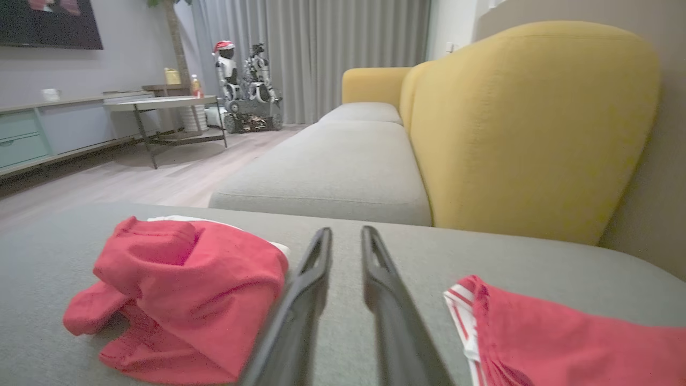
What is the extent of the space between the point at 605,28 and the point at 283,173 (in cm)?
67.3

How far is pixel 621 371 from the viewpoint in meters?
0.167

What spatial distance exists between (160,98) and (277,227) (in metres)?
2.593

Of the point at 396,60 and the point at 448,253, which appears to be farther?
the point at 396,60

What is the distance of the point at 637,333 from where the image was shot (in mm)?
196

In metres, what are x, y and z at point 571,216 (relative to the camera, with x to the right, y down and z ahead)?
(0.424, 0.003, 0.481)

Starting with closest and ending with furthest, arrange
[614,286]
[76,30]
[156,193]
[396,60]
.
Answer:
[614,286]
[156,193]
[76,30]
[396,60]

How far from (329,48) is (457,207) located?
3.481 m

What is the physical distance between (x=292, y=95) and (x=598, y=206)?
3.711 meters

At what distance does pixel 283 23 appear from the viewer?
3.239 m

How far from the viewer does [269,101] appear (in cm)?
324.6

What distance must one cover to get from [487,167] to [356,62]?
3400 mm

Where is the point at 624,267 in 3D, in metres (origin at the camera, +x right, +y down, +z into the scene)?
(0.378, 0.071, 0.340)

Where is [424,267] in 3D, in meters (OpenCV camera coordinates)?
(0.095, 0.063, 0.312)

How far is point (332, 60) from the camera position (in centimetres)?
335.8

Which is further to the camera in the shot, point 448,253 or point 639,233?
point 639,233

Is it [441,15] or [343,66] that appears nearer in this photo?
[441,15]

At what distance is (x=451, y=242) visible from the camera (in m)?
0.374

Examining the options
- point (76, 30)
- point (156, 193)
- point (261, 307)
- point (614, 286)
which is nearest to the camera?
point (261, 307)

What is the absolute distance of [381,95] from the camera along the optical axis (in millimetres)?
2644

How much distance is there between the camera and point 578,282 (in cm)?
29.8

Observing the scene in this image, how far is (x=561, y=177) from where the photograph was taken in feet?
1.481

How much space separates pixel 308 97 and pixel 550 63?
356.7 cm
